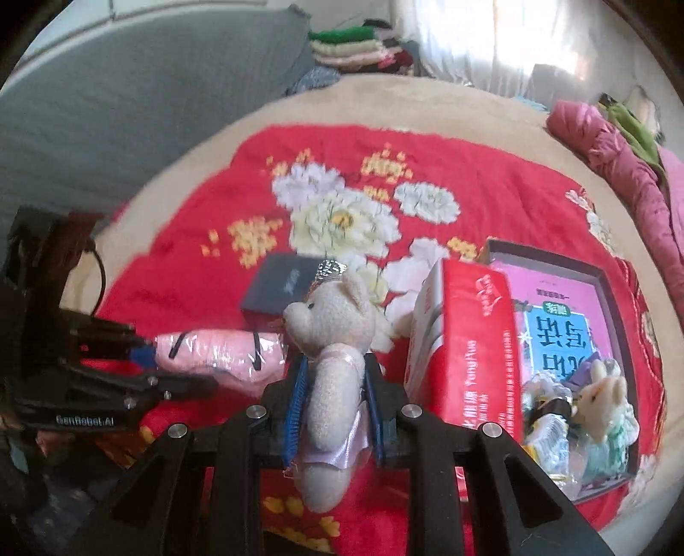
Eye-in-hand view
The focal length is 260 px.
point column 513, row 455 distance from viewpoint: 5.0 centimeters
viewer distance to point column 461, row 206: 37.3 centimeters
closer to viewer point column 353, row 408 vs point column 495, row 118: Point column 353, row 408
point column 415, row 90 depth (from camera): 93.1 centimeters
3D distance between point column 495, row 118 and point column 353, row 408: 111.3 centimeters
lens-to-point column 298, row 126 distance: 57.4 centimeters
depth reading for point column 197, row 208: 41.0 centimeters
